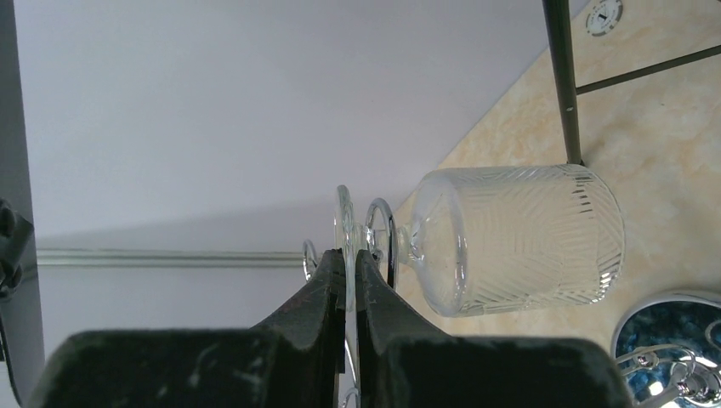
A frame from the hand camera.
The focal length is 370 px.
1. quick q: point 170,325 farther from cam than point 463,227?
yes
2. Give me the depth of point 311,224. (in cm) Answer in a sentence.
That's 83.8 cm.
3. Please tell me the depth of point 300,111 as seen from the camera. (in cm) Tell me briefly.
Somewhere near 53.1 cm.
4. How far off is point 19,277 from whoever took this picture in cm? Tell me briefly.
Roughly 8.5 cm.
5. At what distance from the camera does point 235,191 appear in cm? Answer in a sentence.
It's 67.9 cm away.
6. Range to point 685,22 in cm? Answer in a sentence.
It's 34.2 cm away.
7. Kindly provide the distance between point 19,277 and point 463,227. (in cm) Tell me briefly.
Best guess: 13.6 cm.
